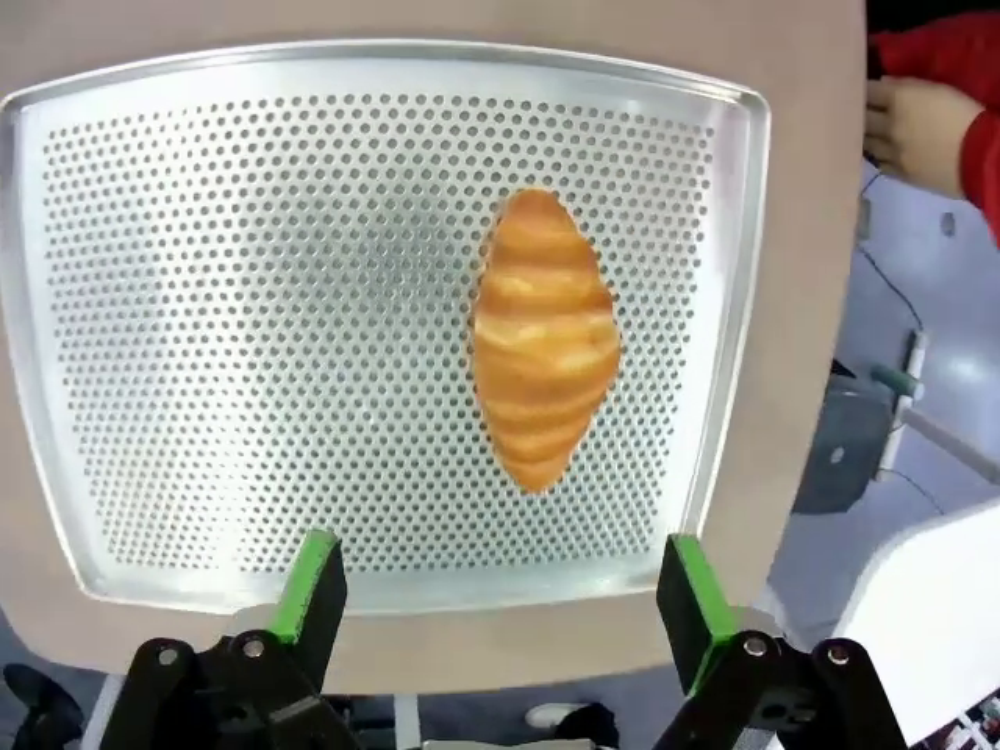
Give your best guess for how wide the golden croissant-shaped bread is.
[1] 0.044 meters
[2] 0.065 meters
[2]
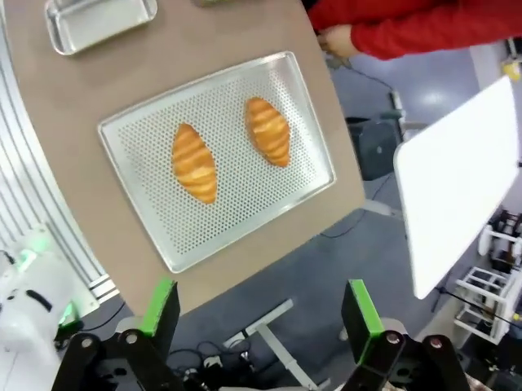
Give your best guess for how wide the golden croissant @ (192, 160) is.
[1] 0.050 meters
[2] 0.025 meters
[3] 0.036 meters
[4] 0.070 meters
[4]
